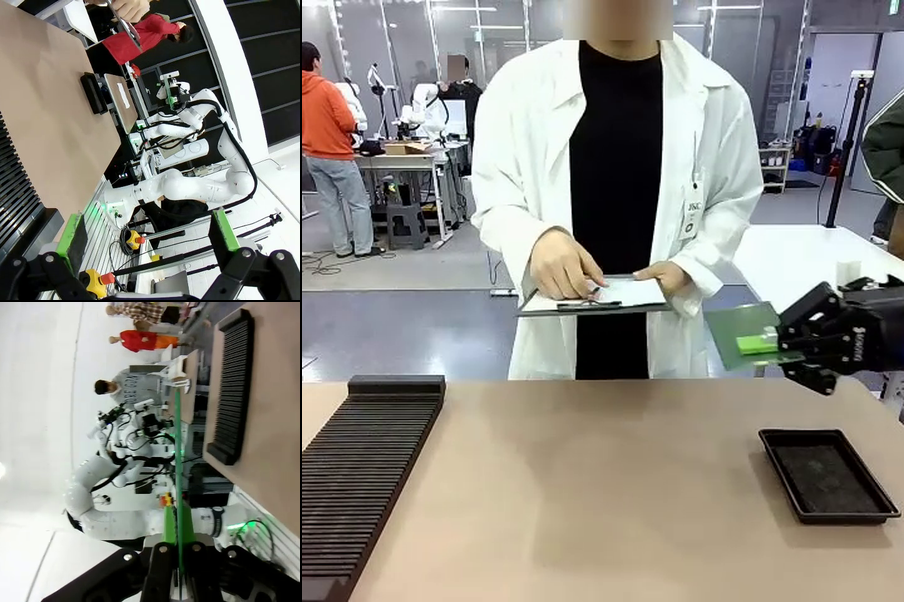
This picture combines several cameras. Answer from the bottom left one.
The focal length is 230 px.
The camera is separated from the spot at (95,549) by 3.393 metres.
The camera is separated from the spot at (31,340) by 4.032 metres.
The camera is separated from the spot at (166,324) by 4.139 metres.
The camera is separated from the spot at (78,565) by 2.977 metres.
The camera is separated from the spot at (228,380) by 0.683 metres.
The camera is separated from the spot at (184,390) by 1.927 metres.
